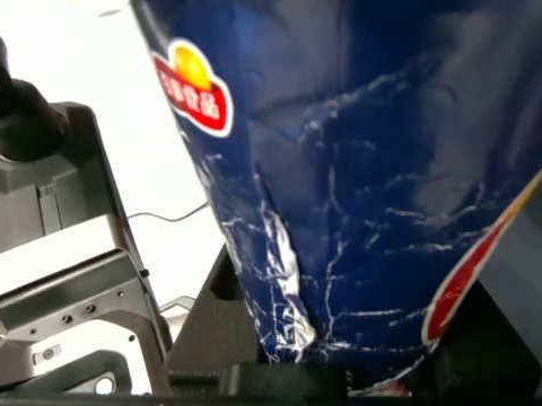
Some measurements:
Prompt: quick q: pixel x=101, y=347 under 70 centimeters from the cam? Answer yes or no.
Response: yes

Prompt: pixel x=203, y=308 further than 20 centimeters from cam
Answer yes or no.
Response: no

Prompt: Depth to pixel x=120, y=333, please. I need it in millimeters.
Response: ~396 millimeters

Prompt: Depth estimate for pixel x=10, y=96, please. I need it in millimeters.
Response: ~433 millimeters

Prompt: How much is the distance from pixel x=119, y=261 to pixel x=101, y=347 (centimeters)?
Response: ~9.4 centimeters

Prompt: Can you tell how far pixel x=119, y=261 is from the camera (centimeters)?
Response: ~43.4 centimeters

